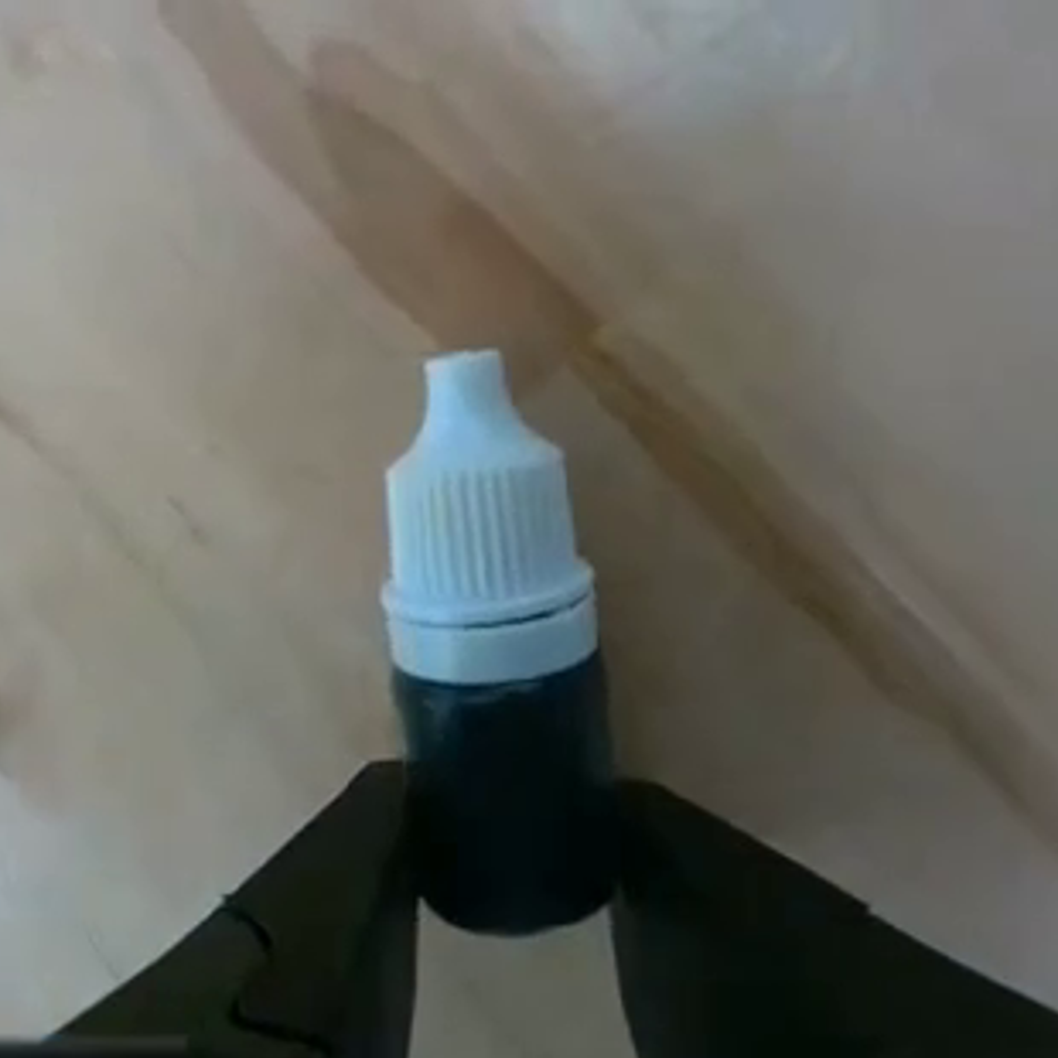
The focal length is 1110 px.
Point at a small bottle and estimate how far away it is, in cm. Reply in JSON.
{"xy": [489, 578], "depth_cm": 8.5}
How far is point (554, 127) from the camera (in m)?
0.087
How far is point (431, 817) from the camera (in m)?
0.094
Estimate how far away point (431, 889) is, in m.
0.096
